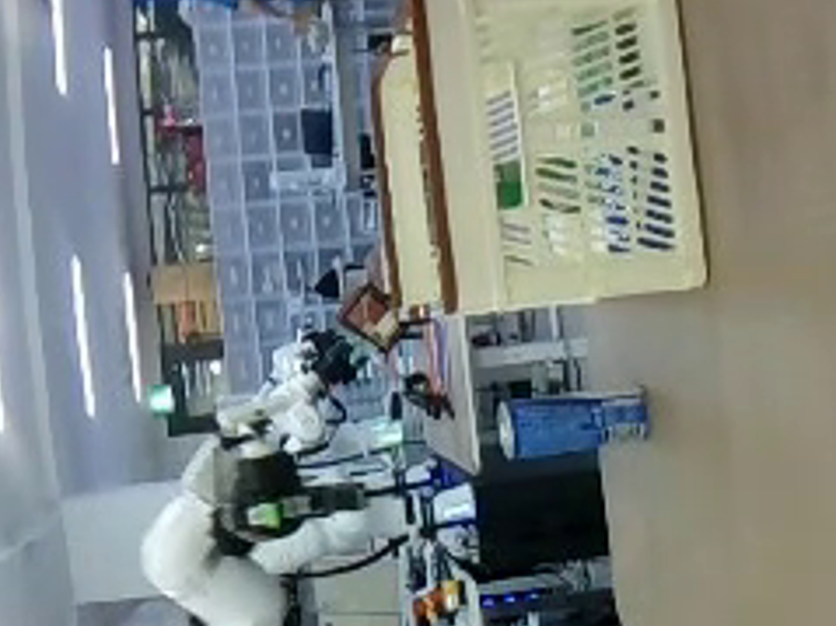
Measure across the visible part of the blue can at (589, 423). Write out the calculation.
Actual size ≈ 12.7 cm
Opposite edges: (497, 431), (647, 419)
Apparent size = √((647 − 497)² + (431 − 419)²) = 150 px
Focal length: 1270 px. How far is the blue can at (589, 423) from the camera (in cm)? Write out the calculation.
Depth = focal length × actual size ÷ apparent size = 1270 × 12.7 ÷ 150 = 107.5 cm
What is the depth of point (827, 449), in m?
0.73
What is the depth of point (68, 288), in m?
5.34
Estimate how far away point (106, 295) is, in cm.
568.2
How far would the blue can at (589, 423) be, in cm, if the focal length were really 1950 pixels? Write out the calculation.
Depth = focal length × actual size ÷ apparent size = 1950 × 12.7 ÷ 150 = 165.1 cm
